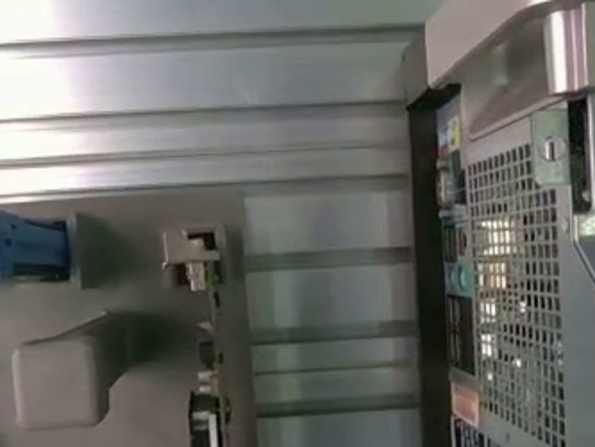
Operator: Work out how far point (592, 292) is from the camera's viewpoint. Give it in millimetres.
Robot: around 223 millimetres
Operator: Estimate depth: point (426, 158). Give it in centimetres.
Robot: around 37.2 centimetres
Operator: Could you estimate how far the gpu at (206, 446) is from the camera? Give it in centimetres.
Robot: around 29.1 centimetres
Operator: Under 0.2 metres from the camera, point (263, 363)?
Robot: nope
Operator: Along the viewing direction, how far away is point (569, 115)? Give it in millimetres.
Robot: around 238 millimetres
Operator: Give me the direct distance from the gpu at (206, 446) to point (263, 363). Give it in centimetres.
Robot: around 8.9 centimetres
